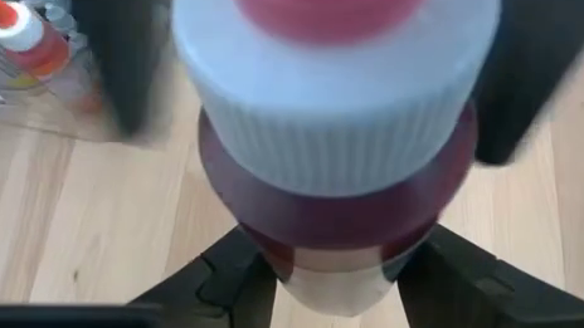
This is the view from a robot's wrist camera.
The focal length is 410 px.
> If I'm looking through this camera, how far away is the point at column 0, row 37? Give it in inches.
9.7in
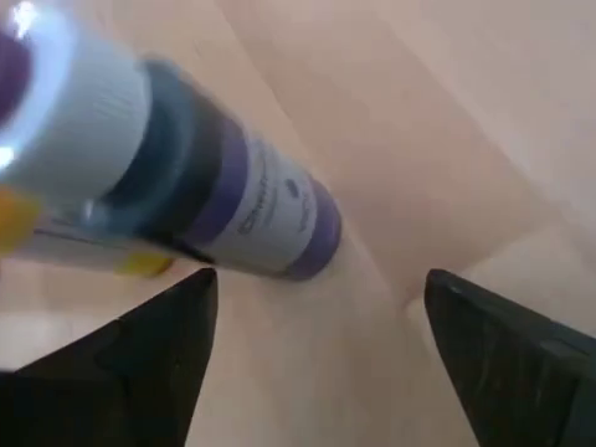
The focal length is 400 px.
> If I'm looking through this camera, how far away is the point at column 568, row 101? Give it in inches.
4.3in
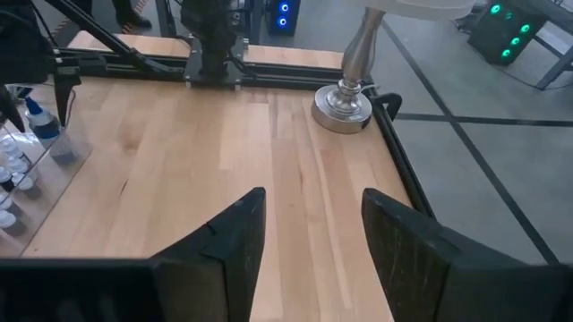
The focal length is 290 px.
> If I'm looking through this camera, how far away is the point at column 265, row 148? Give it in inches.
21.6in
